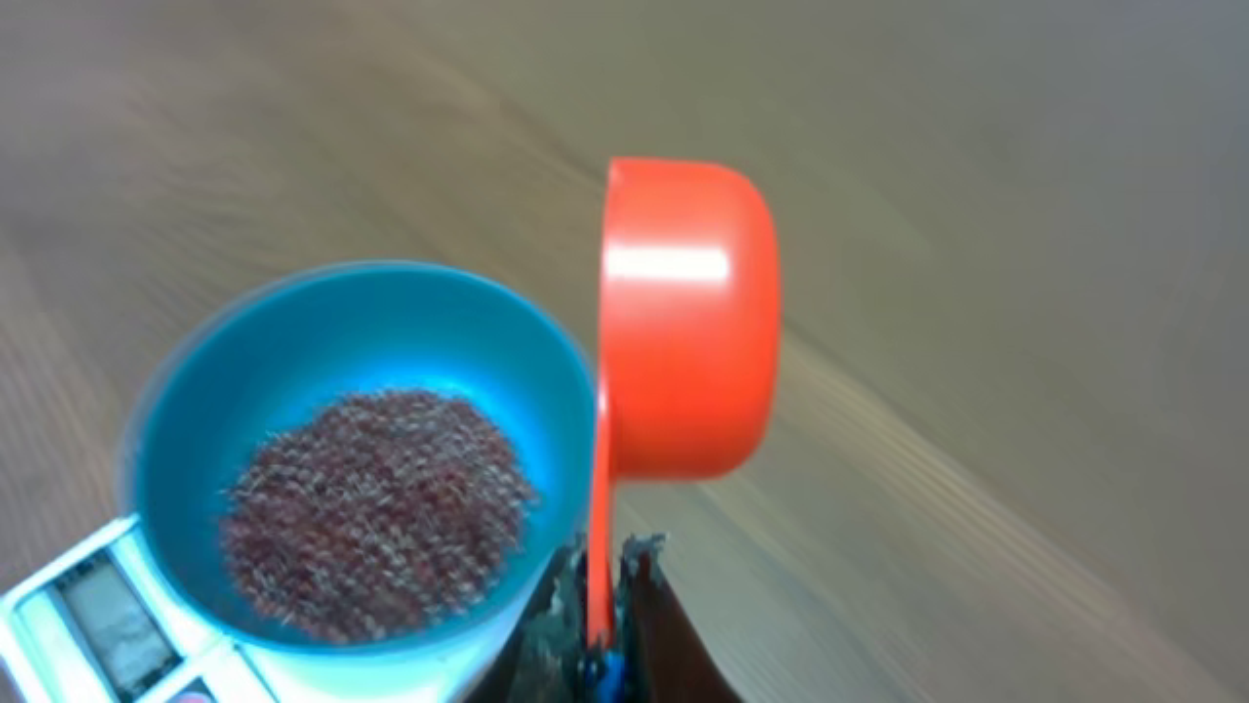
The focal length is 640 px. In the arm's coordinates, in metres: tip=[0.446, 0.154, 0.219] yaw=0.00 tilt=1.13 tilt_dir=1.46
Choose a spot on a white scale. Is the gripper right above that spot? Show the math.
White scale: pixel (106, 643)
Where the gripper would land: below the picture
Offset right in the picture ≈ -0.160 m
Offset up in the picture ≈ 0.033 m
Picture right, in the arm's axes = (cos(yaw), sin(yaw)) = (cos(0.00), sin(0.00)) = (1.000, 0.000)
Picture up, in the arm's axes = (-sin(yaw), cos(yaw)) = (0.000, 1.000)
Move = offset right · picture right + offset up · picture up = -0.160 · (1.000, 0.000) + 0.033 · (0.000, 1.000) = (-0.160, 0.033) m
Target = tip + move = (0.446, 0.154) + (-0.160, 0.033) = (0.286, 0.187) m
Length of the move = √((-0.160)² + 0.033²) = 0.163 m
Lined up (within 0.02 m)? 0.163 ≥ 0.02, so no
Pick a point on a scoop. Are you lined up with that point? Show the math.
Scoop: pixel (691, 272)
Where the gripper would land: below the picture
Offset right in the picture ≈ 0.004 m
Offset up in the picture ≈ 0.037 m
Picture right, in the arm's axes = (cos(yaw), sin(yaw)) = (cos(0.00), sin(0.00)) = (1.000, 0.000)
Picture up, in the arm's axes = (-sin(yaw), cos(yaw)) = (0.000, 1.000)
Move = offset right · picture right + offset up · picture up = 0.004 · (1.000, 0.000) + 0.037 · (0.000, 1.000) = (0.004, 0.037) m
Target = tip + move = (0.446, 0.154) + (0.004, 0.037) = (0.450, 0.191) m
Length of the move = √(0.004² + 0.037²) = 0.037 m
Lined up (within 0.02 m)? 0.037 ≥ 0.02, so no
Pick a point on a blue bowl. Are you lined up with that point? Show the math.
Blue bowl: pixel (371, 325)
Where the gripper would land: below the picture
Offset right in the picture ≈ -0.086 m
Offset up in the picture ≈ 0.165 m
Picture right, in the arm's axes = (cos(yaw), sin(yaw)) = (cos(0.00), sin(0.00)) = (1.000, 0.000)
Picture up, in the arm's axes = (-sin(yaw), cos(yaw)) = (0.000, 1.000)
Move = offset right · picture right + offset up · picture up = -0.086 · (1.000, 0.000) + 0.165 · (0.000, 1.000) = (-0.086, 0.165) m
Target = tip + move = (0.446, 0.154) + (-0.086, 0.165) = (0.360, 0.319) m
Length of the move = √((-0.086)² + 0.165²) = 0.186 m
Lined up (within 0.02 m)? 0.186 ≥ 0.02, so no
